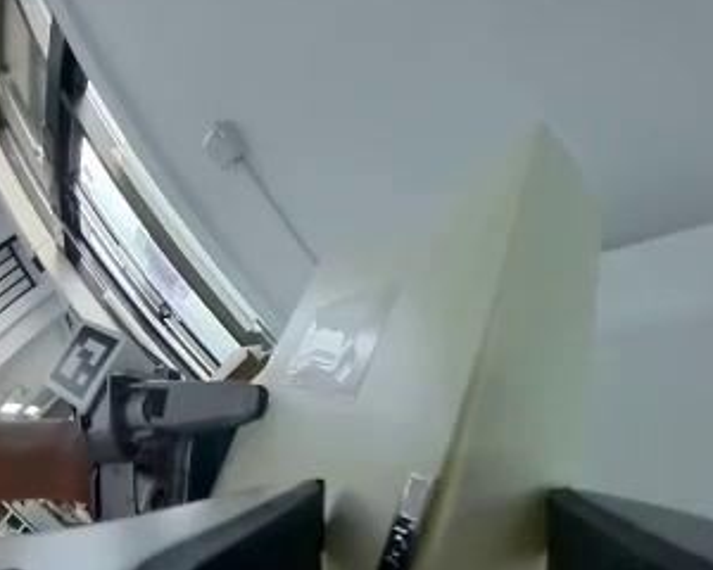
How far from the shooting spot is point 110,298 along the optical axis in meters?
3.425

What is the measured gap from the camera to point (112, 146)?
5.747 ft

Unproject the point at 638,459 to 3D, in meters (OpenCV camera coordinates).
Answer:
(0.188, 0.121, 0.181)

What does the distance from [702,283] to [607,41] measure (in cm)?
30.1

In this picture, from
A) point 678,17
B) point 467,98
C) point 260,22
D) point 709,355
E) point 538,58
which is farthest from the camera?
point 260,22

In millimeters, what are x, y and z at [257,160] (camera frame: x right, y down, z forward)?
(-218, -268, 771)

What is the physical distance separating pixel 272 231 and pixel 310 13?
0.483m

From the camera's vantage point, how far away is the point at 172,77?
30.46 inches

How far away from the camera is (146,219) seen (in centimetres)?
180.2

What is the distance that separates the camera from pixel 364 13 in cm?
47.1

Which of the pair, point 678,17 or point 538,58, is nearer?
point 678,17

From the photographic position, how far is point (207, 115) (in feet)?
2.563

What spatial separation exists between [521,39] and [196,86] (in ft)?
2.264

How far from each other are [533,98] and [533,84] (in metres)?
0.018

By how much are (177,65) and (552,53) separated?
0.784m

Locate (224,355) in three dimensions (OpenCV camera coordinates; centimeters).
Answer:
(-87.7, 45.0, 234.8)

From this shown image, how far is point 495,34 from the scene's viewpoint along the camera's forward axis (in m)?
0.388

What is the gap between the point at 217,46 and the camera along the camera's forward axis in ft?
2.156

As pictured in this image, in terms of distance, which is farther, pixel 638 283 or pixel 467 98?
pixel 467 98

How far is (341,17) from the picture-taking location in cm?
49.6

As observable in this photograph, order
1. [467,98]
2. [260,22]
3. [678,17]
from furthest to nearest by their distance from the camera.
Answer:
[260,22] → [467,98] → [678,17]

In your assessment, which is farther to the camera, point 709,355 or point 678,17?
point 678,17

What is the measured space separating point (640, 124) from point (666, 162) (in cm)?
5.8
